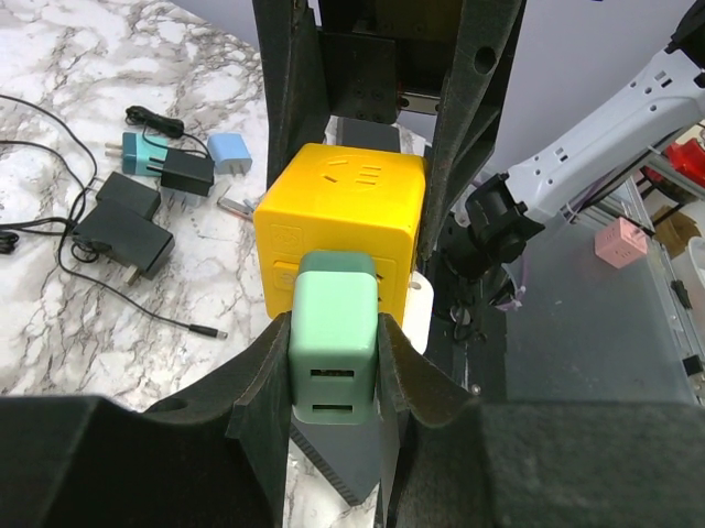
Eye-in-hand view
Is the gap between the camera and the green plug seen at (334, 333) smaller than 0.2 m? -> Yes
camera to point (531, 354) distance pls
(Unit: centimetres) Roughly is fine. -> 58 cm
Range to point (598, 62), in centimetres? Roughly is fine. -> 66 cm
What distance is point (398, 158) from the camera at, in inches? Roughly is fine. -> 7 in
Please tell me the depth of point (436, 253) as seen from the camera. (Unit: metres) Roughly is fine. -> 0.60 m
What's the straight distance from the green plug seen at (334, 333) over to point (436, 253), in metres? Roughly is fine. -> 0.50 m
